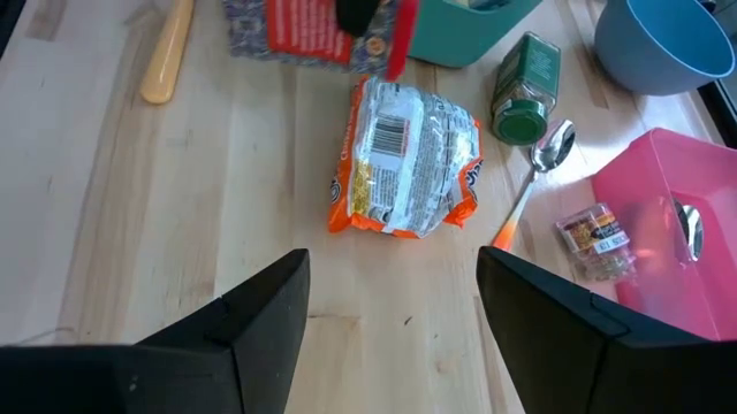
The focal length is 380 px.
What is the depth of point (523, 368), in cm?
9.0
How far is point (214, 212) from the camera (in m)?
0.24
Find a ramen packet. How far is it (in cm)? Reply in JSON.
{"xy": [410, 161], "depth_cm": 26.0}
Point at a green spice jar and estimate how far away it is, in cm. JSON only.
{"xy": [525, 91], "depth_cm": 32.2}
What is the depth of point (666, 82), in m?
0.39
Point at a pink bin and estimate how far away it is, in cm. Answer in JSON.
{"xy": [671, 166], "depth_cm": 35.6}
